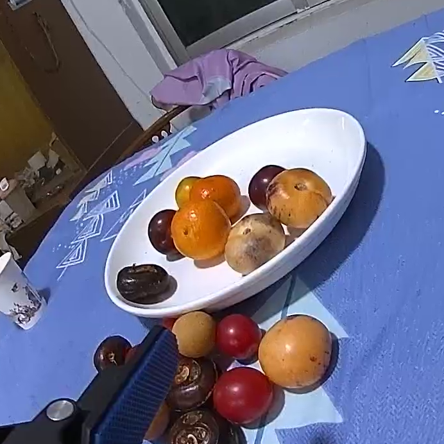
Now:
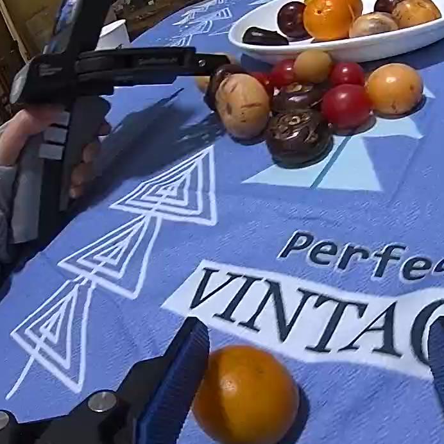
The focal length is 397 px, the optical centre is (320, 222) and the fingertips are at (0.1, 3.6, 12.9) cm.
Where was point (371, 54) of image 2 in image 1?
[256, 288]
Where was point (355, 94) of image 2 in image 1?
[248, 382]
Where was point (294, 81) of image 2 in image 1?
[180, 360]
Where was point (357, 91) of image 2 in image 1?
[250, 376]
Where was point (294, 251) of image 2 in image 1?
out of view
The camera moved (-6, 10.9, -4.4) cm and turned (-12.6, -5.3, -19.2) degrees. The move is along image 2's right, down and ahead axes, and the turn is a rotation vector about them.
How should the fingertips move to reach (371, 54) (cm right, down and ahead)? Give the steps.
Same point in image 1: (256, 288)
Lens distortion: too large to triangulate
Depth ~ 28.9 cm
Right of the camera ~ 4.0 cm
Down from the camera ~ -13.1 cm
From the fingertips = (right, down, depth) - fingertips = (4.0, -13.1, 28.9) - (0.1, 3.6, 12.9) = (3.9, -16.7, 16.0) cm
Is that point where the fingertips would close? no
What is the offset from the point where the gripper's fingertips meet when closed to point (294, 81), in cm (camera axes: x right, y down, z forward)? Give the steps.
Same point in image 1: (180, 360)
Lens distortion: too large to triangulate
Depth ~ 28.7 cm
Right of the camera ~ -1.9 cm
Down from the camera ~ -10.7 cm
From the fingertips = (right, down, depth) - fingertips = (-1.9, -10.7, 28.7) - (0.1, 3.6, 12.9) = (-2.0, -14.3, 15.8) cm
Is that point where the fingertips would close? no
